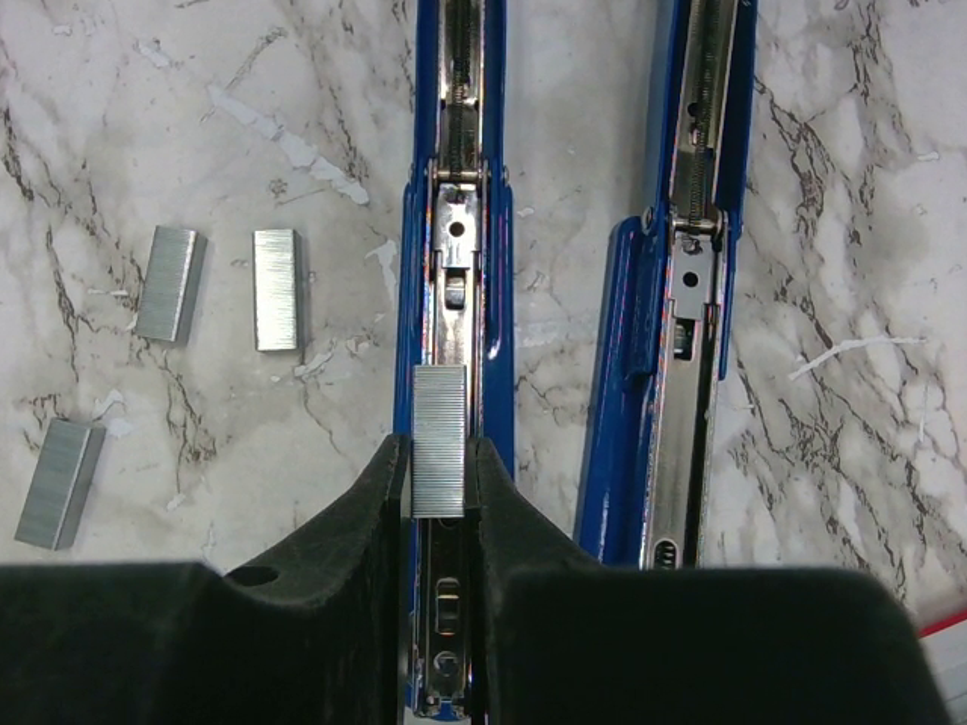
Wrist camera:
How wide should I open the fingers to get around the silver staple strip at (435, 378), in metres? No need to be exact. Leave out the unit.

0.01

